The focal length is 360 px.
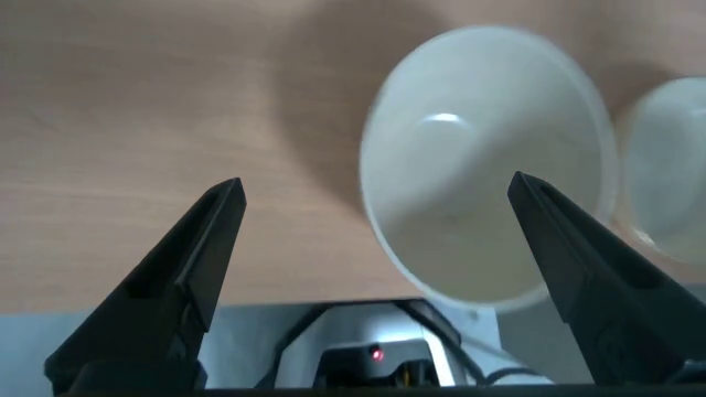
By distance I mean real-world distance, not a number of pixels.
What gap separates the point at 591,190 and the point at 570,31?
0.484ft

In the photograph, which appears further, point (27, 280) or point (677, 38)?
point (677, 38)

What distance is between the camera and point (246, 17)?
0.23m

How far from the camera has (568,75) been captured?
192mm

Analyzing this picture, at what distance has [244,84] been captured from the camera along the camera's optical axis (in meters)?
0.23

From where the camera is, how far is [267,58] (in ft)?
0.75

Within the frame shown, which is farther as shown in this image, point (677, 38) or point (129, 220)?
point (677, 38)

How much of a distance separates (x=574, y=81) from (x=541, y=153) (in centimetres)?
4.7

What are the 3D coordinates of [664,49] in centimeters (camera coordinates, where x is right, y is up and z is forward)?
(25.7, 12.6, 29.4)

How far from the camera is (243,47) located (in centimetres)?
22.6

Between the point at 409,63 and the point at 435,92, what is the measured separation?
49 mm

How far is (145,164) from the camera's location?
21.7 centimetres

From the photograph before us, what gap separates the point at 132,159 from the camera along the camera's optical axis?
21.5 cm

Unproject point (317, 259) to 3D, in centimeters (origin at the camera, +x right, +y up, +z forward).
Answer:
(-2.3, -3.8, 24.1)

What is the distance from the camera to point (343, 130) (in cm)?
24.1

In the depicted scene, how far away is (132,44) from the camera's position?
0.697 feet

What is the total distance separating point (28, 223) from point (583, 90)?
0.32 metres

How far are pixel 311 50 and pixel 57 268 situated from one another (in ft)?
0.66

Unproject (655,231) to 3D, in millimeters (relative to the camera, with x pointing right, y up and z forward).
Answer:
(243, -23, 286)

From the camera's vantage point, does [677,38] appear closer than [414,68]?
No

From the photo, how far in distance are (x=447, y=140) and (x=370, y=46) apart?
8.2 cm
